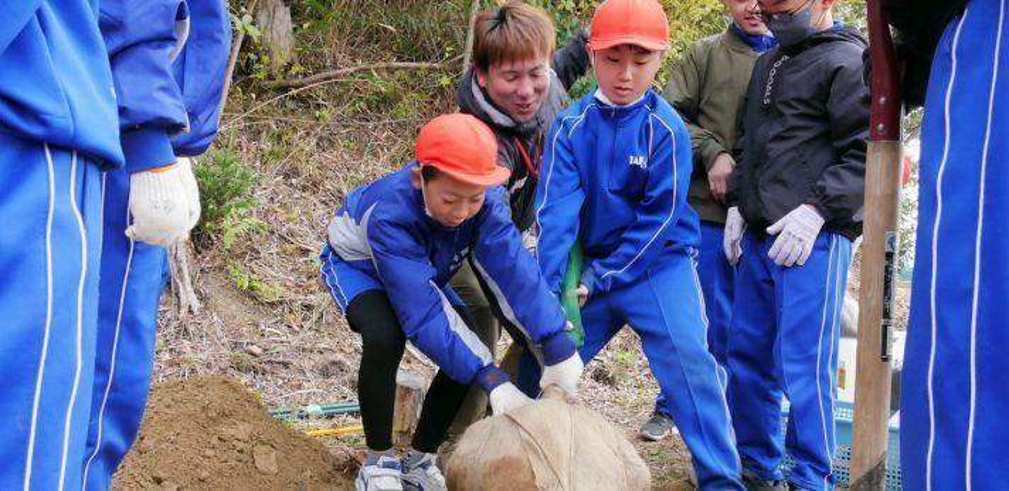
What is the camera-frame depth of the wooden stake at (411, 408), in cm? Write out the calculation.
Opposite edges: (412, 372), (406, 446)
Actual size across the view: about 32.2 cm
Size in pixels = sqrt((412 - 406)^2 + (446 - 372)^2) = 74 px
Focal length: about 1000 px
Distance from the camera = focal length * actual size / size in pixels = 1000 * 32.2 / 74 = 435.1 cm
